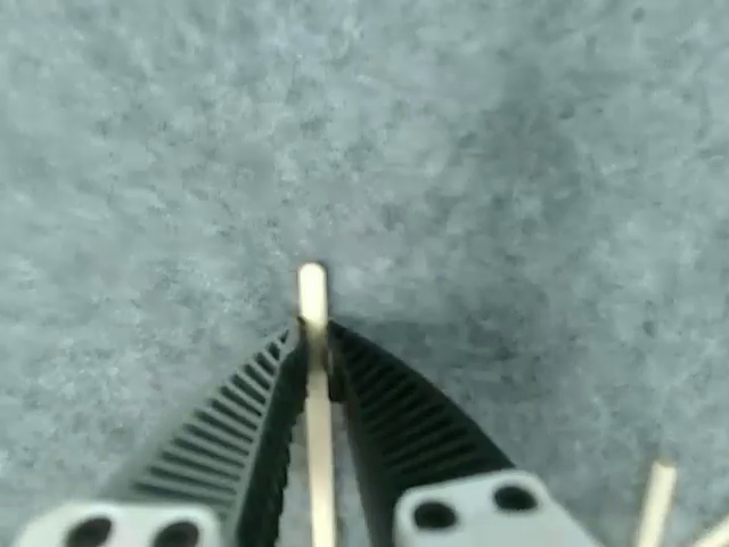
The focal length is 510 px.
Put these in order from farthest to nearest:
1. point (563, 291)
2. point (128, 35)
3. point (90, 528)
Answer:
point (563, 291)
point (128, 35)
point (90, 528)

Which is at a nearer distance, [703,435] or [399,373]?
[399,373]

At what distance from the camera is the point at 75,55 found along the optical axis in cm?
10.1

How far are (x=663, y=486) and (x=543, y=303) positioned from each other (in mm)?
73

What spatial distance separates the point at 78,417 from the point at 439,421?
87 millimetres

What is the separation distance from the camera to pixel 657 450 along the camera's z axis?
0.154 m

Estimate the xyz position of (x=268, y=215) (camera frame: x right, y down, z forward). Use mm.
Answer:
(-21, -13, 116)

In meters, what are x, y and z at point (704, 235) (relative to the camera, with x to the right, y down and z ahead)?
(0.090, -0.011, 0.136)

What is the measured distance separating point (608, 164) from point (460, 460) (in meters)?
0.083

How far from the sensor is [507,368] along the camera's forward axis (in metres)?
0.137

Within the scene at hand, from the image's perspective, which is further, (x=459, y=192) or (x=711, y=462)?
(x=711, y=462)

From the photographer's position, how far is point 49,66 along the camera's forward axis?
101mm

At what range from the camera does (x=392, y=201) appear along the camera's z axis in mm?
120

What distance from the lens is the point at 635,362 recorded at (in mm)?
143

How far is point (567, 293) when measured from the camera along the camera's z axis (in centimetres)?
13.4

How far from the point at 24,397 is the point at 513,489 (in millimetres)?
109

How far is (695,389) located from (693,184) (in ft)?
0.198

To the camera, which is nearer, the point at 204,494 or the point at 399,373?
the point at 204,494

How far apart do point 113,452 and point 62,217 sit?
2.29 inches

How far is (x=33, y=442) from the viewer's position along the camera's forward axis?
0.122 m

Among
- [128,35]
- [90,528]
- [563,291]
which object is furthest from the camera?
[563,291]

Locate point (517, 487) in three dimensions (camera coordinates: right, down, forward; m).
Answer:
(0.023, 0.031, 0.076)

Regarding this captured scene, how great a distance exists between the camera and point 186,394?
12.4 centimetres
